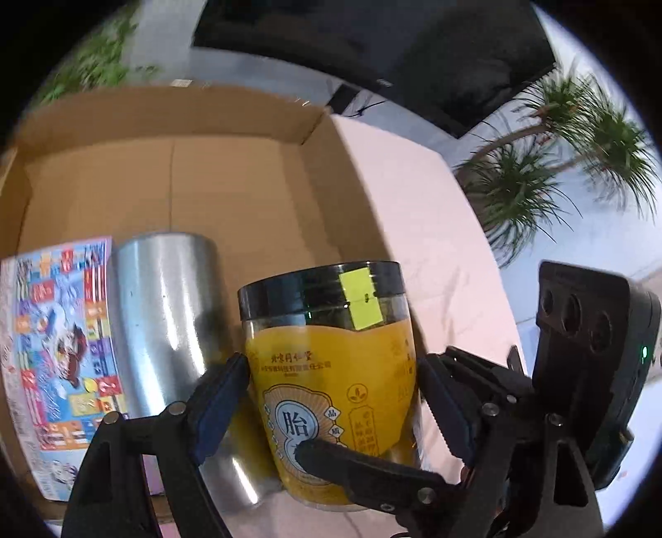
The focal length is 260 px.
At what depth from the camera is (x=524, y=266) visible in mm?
1133

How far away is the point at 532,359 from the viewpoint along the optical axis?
1.179m

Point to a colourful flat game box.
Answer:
[58,344]

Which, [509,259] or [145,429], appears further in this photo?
[509,259]

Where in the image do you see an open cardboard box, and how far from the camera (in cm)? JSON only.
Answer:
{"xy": [232, 174], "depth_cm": 26.2}

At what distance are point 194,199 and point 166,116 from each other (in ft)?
0.439

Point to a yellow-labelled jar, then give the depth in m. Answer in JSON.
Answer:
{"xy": [335, 373], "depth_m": 0.087}

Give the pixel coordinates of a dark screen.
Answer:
[414, 54]

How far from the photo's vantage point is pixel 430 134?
108.8 centimetres

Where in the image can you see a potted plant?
(550, 166)

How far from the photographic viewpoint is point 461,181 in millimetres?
1127

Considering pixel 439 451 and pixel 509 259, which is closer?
pixel 439 451

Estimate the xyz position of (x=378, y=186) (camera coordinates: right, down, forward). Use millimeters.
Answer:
(82, -168, 418)

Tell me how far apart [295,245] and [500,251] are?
1.180m

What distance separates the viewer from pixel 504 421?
2.35 inches

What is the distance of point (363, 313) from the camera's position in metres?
0.091

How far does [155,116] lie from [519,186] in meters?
1.226

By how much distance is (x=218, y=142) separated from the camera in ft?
0.870

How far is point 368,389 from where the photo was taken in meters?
0.089

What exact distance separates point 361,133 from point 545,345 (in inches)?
20.23

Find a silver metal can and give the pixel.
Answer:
[166, 331]

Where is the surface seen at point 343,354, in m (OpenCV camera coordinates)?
(0.004, 0.026, 0.088)

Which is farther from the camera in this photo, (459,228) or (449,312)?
(459,228)
